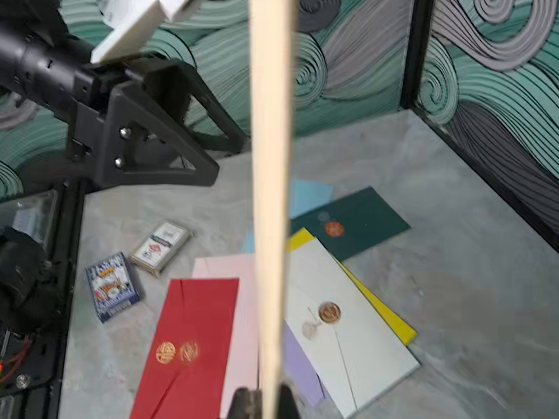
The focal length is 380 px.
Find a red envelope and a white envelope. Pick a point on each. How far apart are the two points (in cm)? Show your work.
Red envelope: pixel (177, 399), depth ≈ 45.4 cm
White envelope: pixel (356, 352), depth ≈ 46.3 cm
Offset across the image ≈ 22.3 cm
Depth offset = 46.3 − 45.4 = 0.9 cm
Total distance = √(offset across the image² + depth offset²) = √(22.3² + 0.9²) = 22.3 cm
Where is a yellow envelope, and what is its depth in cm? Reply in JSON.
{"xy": [300, 238], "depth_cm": 59.1}
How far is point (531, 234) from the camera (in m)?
0.54
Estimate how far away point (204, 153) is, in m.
0.26
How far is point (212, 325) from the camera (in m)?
0.51
